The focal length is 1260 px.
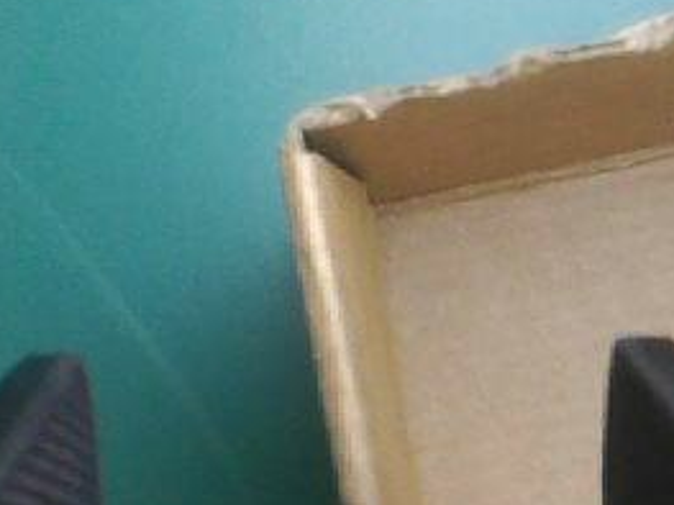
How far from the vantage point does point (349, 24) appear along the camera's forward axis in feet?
0.753

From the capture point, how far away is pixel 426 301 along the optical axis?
0.684 feet

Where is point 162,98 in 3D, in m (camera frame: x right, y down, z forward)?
(-0.032, -0.028, 0.227)

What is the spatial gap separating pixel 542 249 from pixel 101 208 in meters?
0.078

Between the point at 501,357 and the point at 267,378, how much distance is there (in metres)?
0.042

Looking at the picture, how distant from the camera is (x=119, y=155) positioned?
0.745ft

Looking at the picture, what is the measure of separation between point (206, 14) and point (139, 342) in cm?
6.0

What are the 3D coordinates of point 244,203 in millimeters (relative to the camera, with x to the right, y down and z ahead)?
(-16, -9, 226)

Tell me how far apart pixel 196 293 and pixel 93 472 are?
106 millimetres

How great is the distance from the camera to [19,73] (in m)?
0.228

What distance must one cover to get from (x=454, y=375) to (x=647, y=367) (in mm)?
99

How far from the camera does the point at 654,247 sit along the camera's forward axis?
20.9cm

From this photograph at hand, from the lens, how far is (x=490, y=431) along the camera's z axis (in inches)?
8.18

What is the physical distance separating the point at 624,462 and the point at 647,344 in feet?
0.035

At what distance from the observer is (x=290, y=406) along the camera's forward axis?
0.224 metres

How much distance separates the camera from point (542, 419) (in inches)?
8.18

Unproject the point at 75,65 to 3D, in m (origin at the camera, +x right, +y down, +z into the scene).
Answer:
(-0.047, -0.034, 0.227)

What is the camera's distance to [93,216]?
0.227 metres
